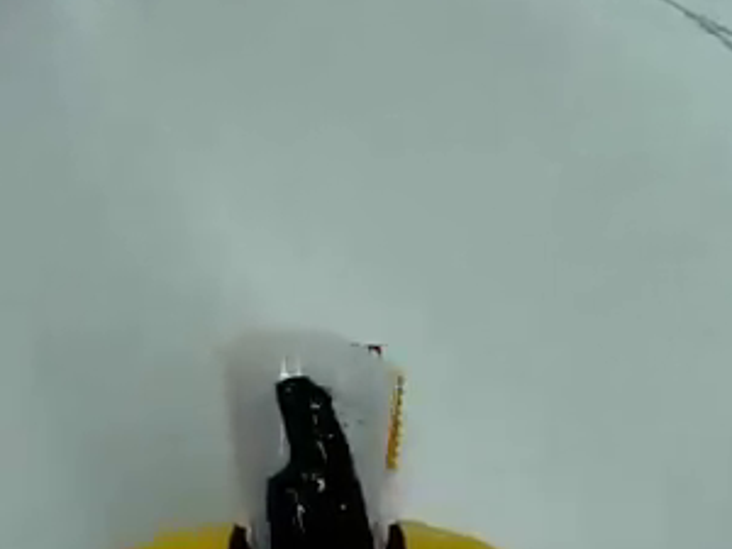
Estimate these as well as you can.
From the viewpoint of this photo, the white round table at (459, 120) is 214 millimetres away.
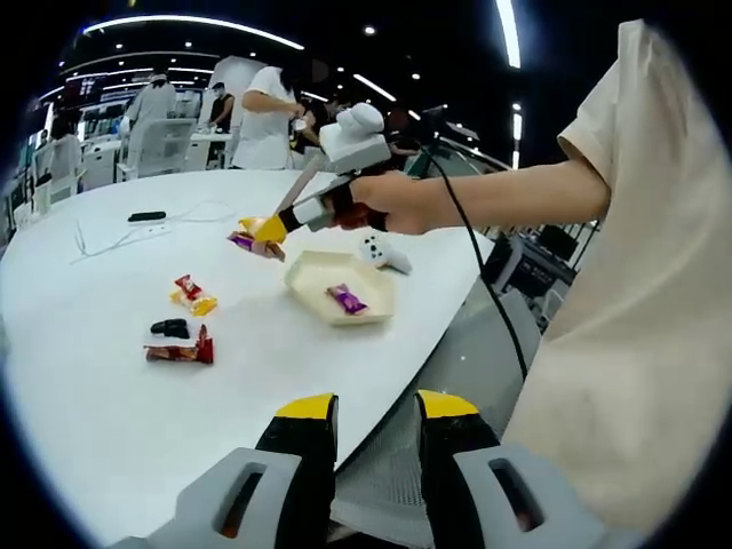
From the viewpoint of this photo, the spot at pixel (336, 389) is 286 millimetres away.
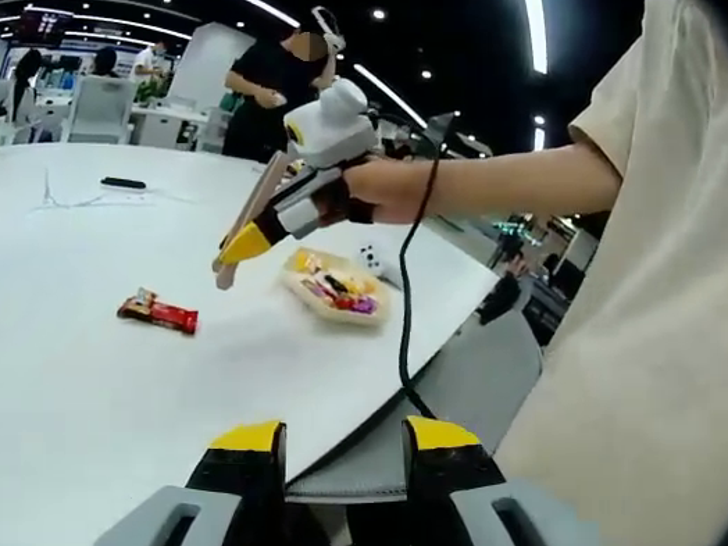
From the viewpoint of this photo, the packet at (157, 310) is 266 millimetres away.
